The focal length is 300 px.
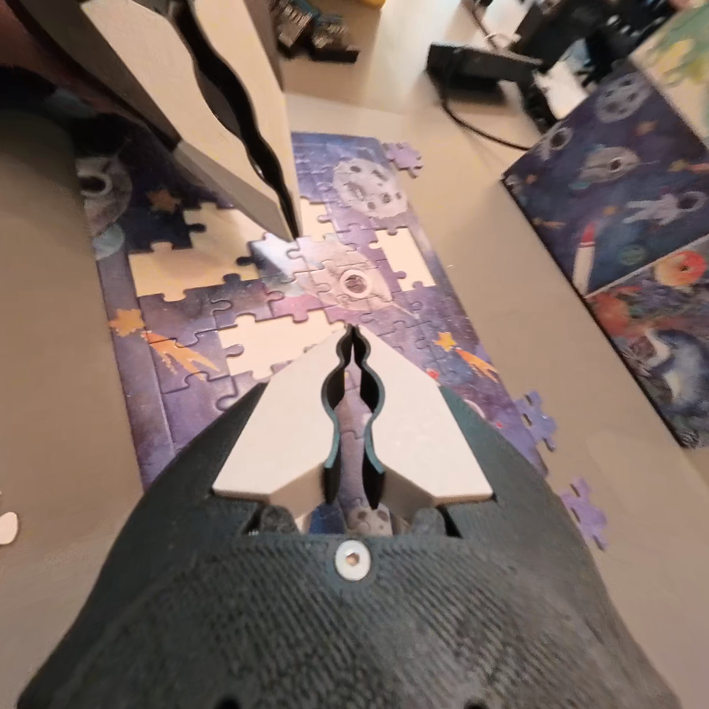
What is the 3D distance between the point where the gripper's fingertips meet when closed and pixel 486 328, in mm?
125

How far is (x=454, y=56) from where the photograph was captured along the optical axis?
0.974ft

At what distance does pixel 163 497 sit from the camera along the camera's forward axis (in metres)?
0.063

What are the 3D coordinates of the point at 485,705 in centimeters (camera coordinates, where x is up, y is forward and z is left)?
(-4.3, 3.7, -1.6)

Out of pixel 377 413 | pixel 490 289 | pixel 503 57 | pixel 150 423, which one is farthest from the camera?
pixel 503 57

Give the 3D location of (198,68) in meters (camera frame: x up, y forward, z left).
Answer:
(0.125, 0.130, 0.068)

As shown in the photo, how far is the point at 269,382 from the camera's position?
95 mm

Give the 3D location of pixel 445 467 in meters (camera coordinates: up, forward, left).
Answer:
(-0.026, 0.070, -0.021)

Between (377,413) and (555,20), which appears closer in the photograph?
(377,413)

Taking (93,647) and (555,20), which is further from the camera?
(555,20)

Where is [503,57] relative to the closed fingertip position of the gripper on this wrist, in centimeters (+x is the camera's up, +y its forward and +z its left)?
(30.3, 16.5, -15.9)

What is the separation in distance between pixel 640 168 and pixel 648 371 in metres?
0.166

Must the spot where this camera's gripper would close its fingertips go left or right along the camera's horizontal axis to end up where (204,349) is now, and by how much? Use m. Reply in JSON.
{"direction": "left", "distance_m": 0.078}

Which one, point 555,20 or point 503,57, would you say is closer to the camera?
point 503,57

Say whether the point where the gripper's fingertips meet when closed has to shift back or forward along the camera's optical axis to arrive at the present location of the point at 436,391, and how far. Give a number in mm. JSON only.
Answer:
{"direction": "back", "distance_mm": 60}

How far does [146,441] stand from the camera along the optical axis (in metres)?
0.133

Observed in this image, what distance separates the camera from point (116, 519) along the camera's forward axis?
0.121 m

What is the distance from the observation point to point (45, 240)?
14.8 centimetres

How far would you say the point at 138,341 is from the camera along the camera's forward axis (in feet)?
0.479

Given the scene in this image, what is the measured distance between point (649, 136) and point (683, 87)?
0.030m

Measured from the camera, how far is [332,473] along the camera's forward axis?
0.072 meters

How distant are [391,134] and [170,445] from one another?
30.5 centimetres

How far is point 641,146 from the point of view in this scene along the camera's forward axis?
0.235 meters

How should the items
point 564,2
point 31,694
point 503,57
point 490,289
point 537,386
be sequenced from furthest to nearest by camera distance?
point 564,2, point 503,57, point 490,289, point 537,386, point 31,694

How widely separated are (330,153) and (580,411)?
0.281 meters

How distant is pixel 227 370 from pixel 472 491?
13.1cm

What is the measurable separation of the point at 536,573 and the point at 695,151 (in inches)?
13.04
